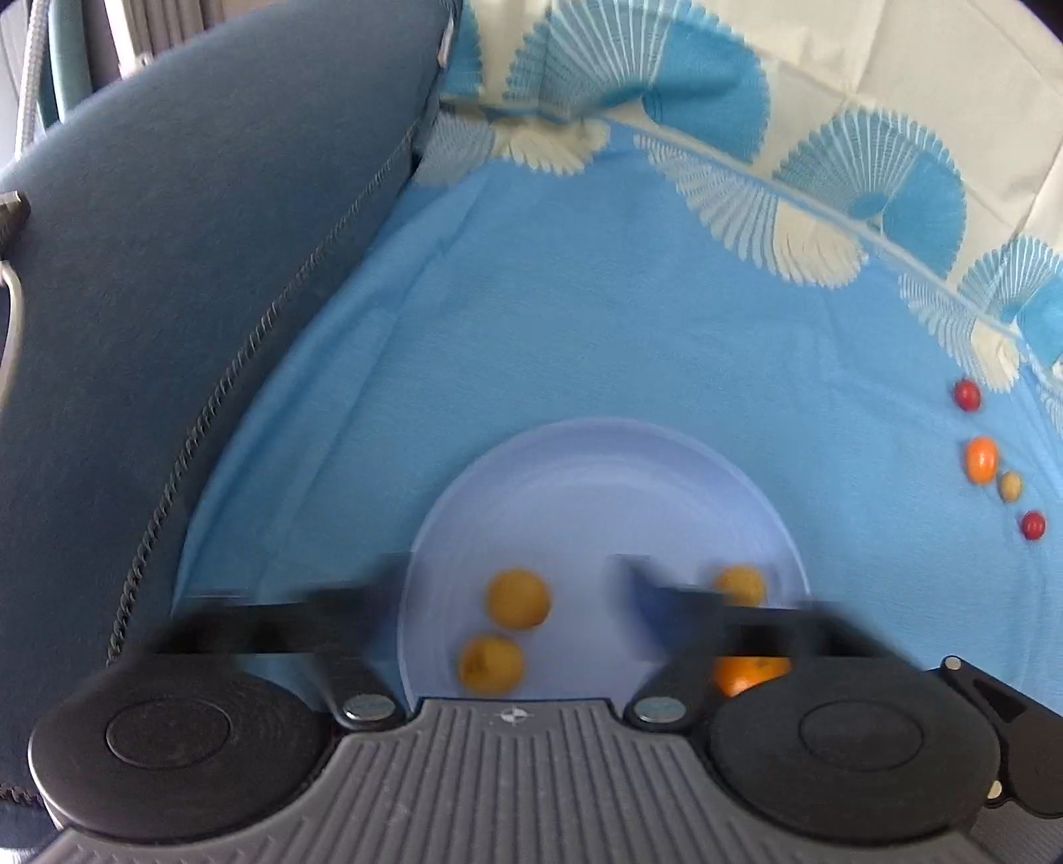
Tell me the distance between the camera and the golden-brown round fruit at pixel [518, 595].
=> 19.8 centimetres
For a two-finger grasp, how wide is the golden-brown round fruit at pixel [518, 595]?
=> 2.8 centimetres
